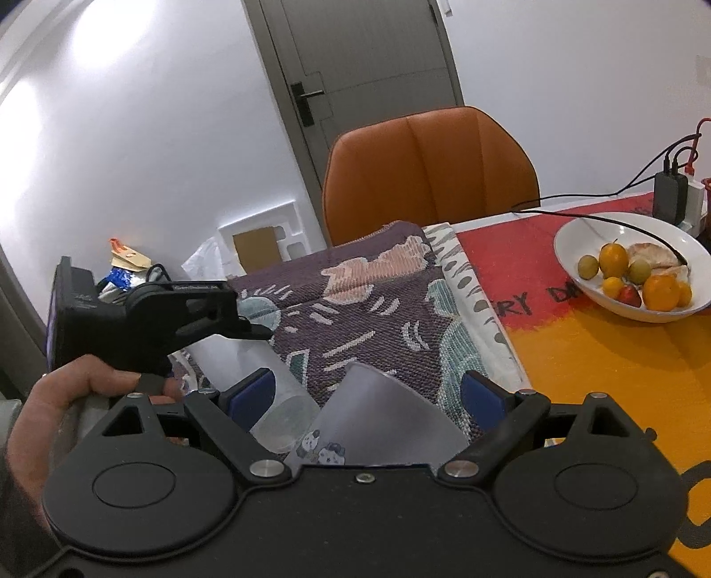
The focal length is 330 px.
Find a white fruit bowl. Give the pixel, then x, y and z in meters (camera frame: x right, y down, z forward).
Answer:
(636, 266), at (0.272, -0.027, 0.250)

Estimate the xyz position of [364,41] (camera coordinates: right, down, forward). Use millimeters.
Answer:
(-1, -1170, 1217)

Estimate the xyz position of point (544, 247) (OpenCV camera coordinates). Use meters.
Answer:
(0.226, -0.057, 0.371)

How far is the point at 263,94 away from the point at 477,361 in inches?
61.88

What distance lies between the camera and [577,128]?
2.217ft

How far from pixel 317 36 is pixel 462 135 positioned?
43.01 inches

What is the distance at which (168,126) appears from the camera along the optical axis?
1321mm

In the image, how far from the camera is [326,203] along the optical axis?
642 millimetres

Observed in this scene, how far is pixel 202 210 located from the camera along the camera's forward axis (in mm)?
1583

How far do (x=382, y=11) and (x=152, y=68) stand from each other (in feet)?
3.875

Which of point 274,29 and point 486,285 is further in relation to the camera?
point 274,29

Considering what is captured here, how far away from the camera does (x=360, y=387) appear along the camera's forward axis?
159 millimetres

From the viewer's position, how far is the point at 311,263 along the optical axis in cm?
47.9

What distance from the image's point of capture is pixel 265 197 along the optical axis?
62.46 inches

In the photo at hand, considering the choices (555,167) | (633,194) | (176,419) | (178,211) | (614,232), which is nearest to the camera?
(176,419)

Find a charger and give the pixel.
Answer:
[671, 195]

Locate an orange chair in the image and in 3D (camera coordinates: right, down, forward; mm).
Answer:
(427, 173), at (138, -265, 691)

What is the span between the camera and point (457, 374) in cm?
22.9

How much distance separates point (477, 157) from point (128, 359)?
2.321ft

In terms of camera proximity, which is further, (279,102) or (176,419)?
(279,102)
